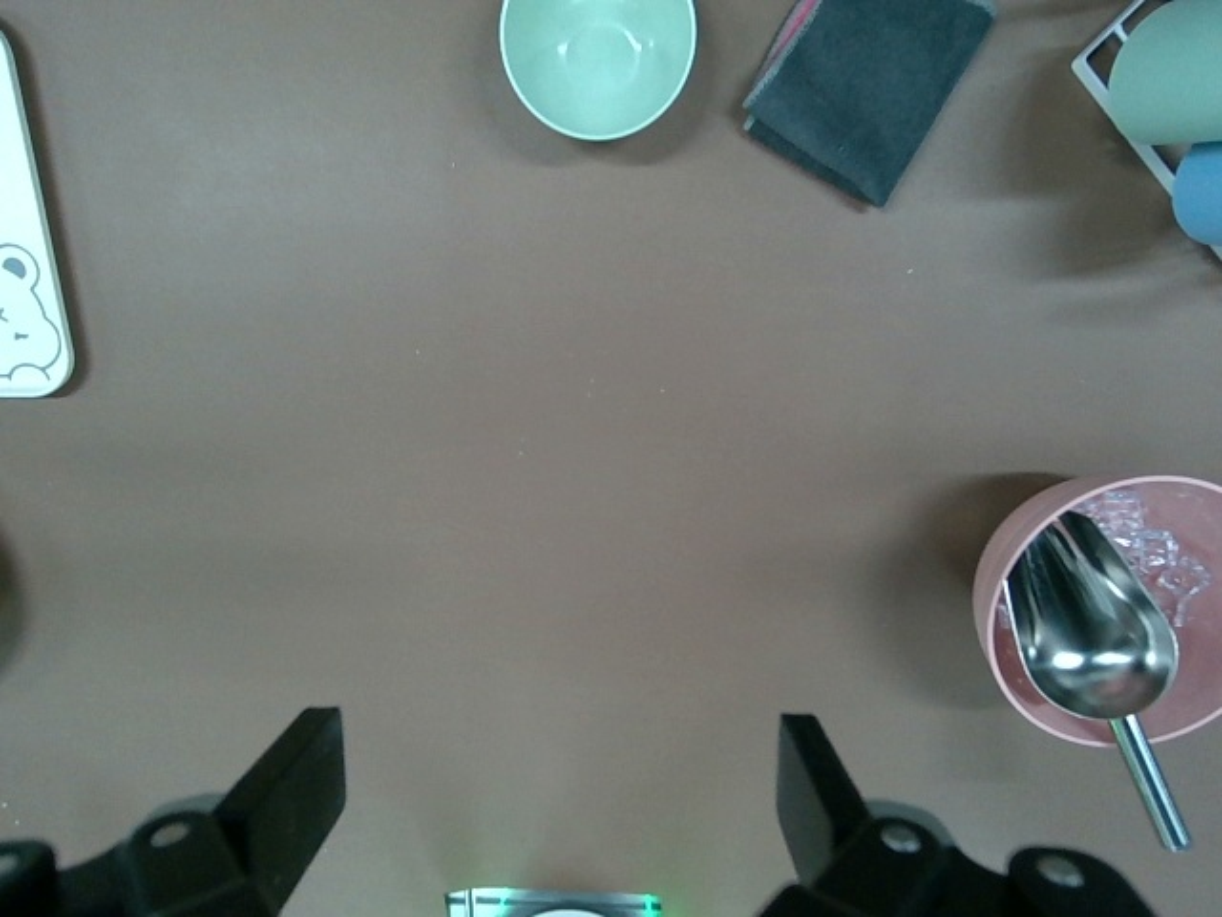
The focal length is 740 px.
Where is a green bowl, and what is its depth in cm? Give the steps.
Location: (596, 67)
Edges: (506, 70), (690, 70)
Span in the image = 690 - 506 = 184 px
Physical span ≈ 11.4 cm
Distance = focal length * physical span / span in the image = 740 * 11.4 / 184 = 45.8 cm
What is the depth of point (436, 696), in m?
0.62
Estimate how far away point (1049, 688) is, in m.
0.51
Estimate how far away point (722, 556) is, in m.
0.58
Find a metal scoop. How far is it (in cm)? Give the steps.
Location: (1096, 640)
Edges: (1078, 715), (1176, 643)
Span in the image = sqrt((1176 - 1078)^2 + (715 - 643)^2) = 122 px
Physical span ≈ 8.0 cm
Distance = focal length * physical span / span in the image = 740 * 8.0 / 122 = 48.5 cm
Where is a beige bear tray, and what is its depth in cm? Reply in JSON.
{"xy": [35, 344], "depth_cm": 55.3}
